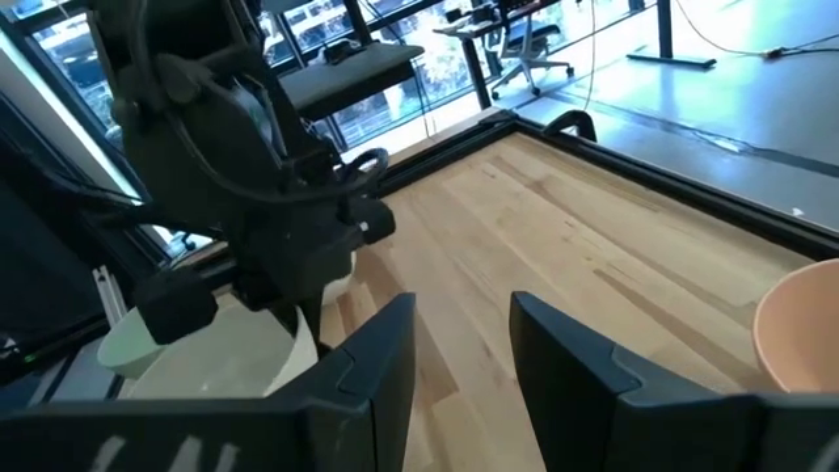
### Is the bowl at <796, 319> left or right of the gripper, and by how much?
22.9 centimeters to the right.

### Advance the TCP 8.4 centimeters along its approach direction: would it remain short of the bowl at <796, 319>?
Yes.

### Up-down offset from the TCP line to the bowl at <796, 319>, per the wrist camera?
9.0 centimeters down.

